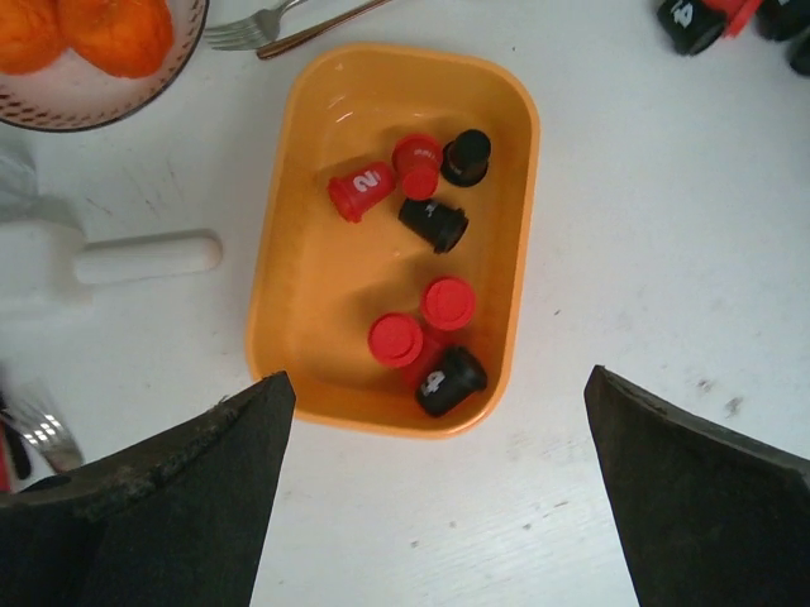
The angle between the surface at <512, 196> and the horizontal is 83°.
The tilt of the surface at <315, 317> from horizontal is 2°.
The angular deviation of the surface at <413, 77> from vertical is 7°.
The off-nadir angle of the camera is 4°.
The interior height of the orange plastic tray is 63 mm.
